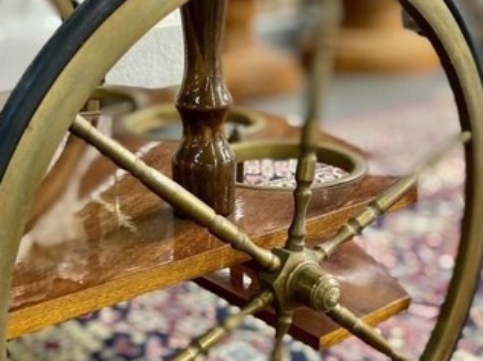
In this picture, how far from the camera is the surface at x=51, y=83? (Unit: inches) 22.9
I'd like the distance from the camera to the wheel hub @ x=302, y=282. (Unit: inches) 26.8
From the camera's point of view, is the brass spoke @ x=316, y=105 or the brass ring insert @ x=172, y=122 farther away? brass ring insert
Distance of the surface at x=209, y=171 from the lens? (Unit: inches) 28.5
